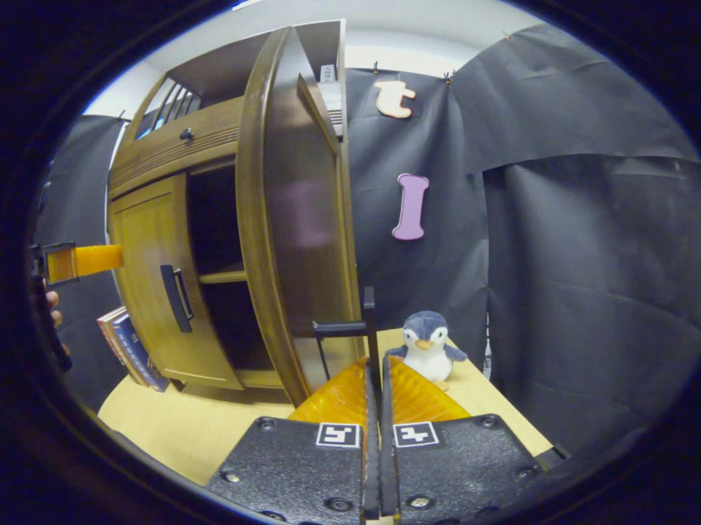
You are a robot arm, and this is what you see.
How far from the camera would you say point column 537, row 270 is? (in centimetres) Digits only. 54.1
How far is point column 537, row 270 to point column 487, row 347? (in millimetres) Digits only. 638
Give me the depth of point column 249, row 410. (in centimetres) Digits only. 40.2
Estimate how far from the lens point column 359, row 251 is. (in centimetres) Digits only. 93.9
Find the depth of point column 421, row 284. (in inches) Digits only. 38.1
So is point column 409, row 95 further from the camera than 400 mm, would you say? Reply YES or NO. YES.
